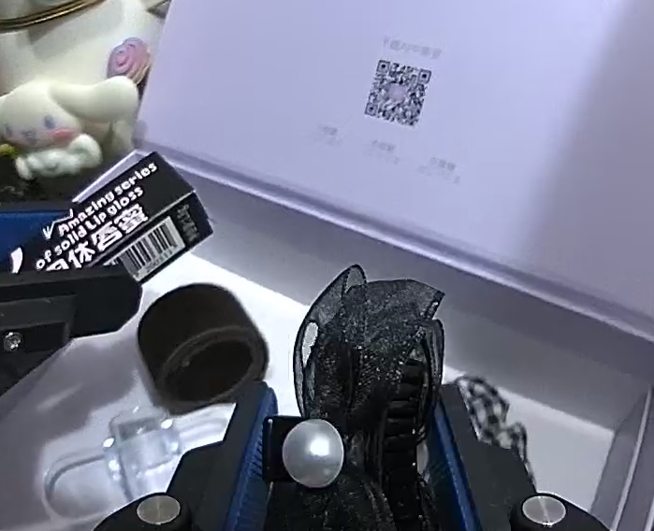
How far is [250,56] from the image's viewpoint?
0.201 m

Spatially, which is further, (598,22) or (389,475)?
(598,22)

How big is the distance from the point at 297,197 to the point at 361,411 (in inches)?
4.37

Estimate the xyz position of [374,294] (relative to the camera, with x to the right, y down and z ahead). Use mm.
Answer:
(9, 5, 110)

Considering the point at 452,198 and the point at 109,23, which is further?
the point at 109,23

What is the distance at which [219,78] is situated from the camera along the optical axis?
0.681 ft

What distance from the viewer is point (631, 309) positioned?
14.9 cm

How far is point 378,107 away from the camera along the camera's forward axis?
7.06 inches

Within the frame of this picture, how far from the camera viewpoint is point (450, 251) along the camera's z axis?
17.4 centimetres

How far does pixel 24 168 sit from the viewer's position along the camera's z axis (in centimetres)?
23.2

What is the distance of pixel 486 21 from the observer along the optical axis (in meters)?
0.160

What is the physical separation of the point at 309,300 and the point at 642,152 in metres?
0.137

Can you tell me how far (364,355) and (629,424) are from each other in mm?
118

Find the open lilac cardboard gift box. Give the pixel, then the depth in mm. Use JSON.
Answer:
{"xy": [551, 3], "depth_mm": 150}

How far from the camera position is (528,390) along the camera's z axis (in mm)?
193

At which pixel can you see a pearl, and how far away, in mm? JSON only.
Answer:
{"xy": [312, 454], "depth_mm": 89}

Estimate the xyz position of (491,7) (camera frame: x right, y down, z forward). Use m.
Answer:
(0.050, -0.079, 0.159)

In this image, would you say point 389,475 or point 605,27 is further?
point 605,27

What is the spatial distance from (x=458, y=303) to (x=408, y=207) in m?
0.035
